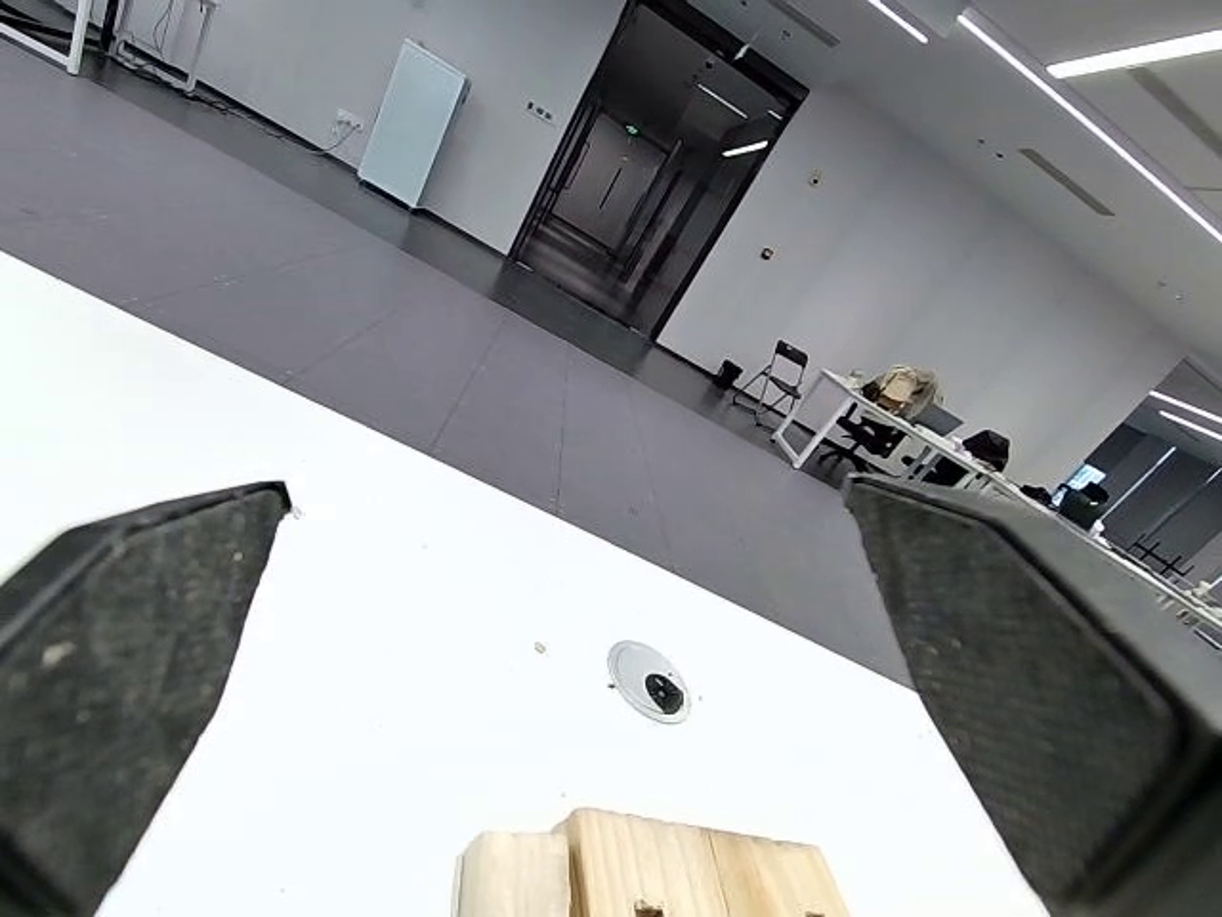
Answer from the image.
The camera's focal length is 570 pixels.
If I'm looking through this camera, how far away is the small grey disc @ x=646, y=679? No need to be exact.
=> Approximately 0.36m.
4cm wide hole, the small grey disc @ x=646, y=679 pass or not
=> No
